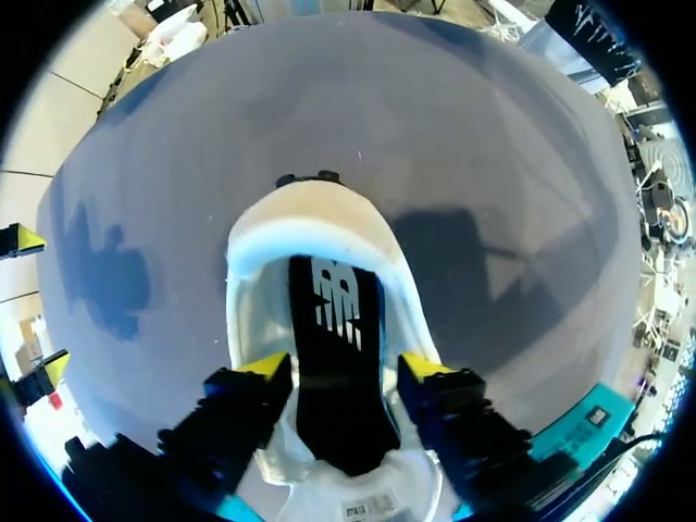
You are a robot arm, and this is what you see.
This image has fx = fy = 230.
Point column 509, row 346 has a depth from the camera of 18.5cm.
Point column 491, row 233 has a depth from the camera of 17.4cm.
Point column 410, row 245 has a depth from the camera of 17.3cm.
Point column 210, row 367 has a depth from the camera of 18.0cm.
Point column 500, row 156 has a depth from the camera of 16.7cm.
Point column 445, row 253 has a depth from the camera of 17.5cm.
